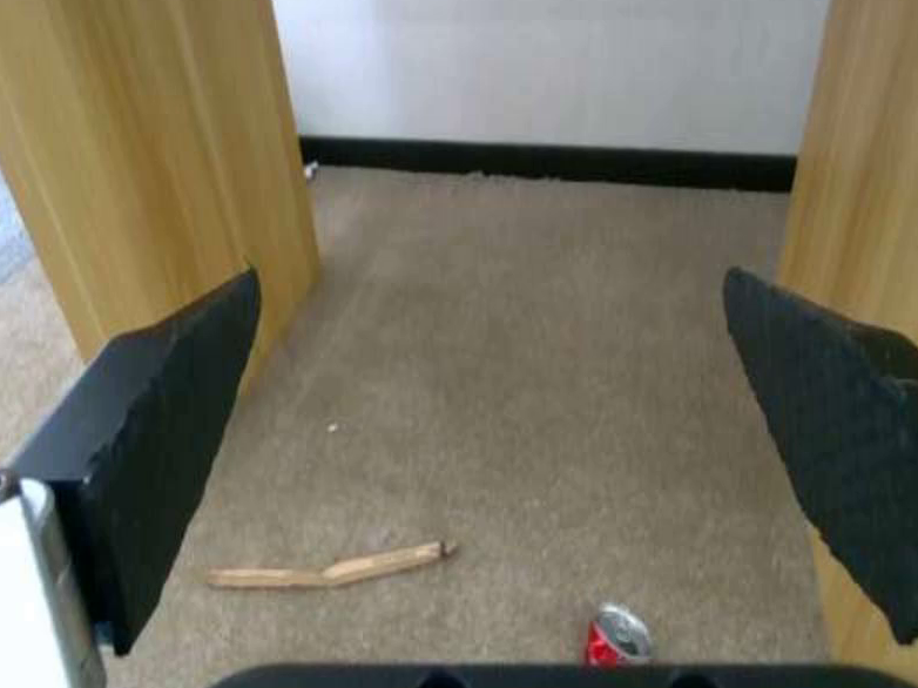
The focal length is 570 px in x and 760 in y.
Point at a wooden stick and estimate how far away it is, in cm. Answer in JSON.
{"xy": [331, 572], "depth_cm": 56.3}
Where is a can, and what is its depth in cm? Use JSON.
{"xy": [621, 635], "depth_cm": 46.9}
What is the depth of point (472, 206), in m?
1.00
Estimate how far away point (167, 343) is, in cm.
9.2
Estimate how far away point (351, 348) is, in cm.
79.3
